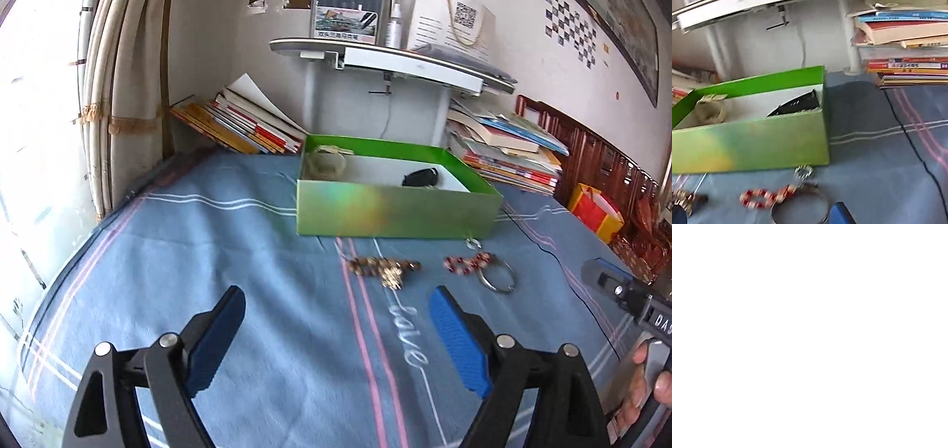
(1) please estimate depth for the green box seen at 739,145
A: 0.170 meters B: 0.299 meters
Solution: B
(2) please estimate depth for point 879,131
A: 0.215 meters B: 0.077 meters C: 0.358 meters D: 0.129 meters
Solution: C
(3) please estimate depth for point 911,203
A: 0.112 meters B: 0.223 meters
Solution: B
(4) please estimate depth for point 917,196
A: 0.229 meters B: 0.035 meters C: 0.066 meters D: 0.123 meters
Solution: A
